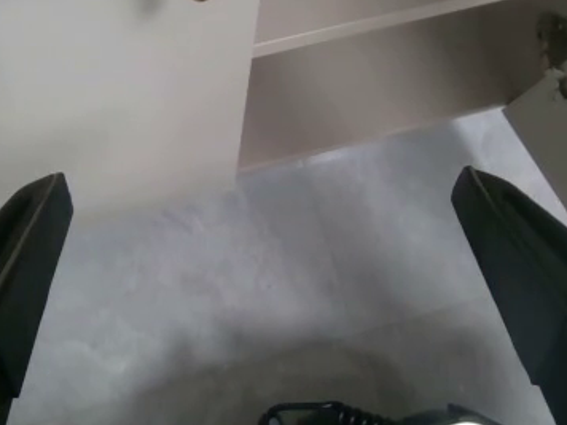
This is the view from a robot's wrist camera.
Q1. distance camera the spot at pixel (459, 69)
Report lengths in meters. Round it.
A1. 0.75m

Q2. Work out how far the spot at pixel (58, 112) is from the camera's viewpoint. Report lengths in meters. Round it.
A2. 0.33m

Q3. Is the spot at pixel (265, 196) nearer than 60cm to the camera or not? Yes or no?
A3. no

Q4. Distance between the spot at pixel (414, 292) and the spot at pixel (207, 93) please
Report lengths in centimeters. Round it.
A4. 53cm

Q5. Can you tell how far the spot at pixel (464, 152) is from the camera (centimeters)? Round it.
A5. 86cm

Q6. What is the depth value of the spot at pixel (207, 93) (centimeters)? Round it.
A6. 38cm

